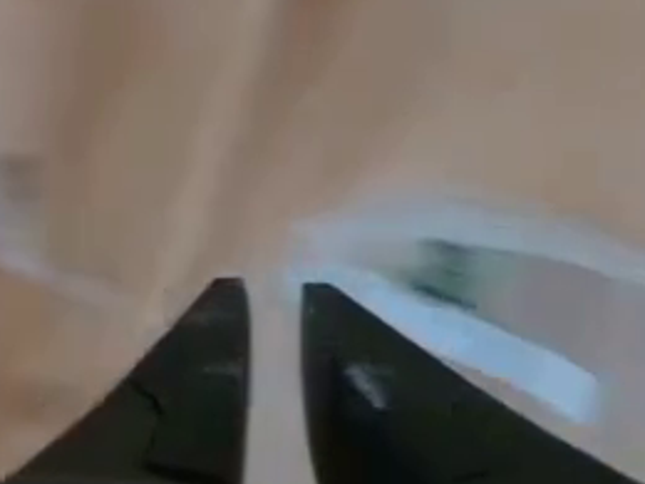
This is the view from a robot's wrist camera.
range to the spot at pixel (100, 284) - 8.5 inches
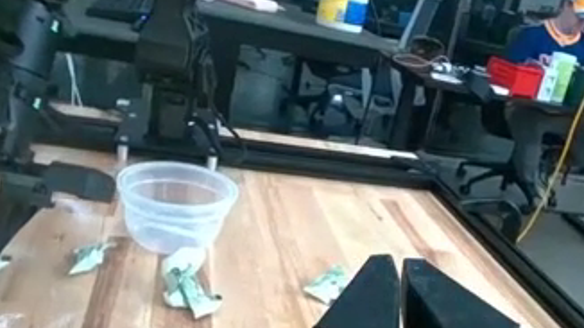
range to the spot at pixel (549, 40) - 96.0 inches
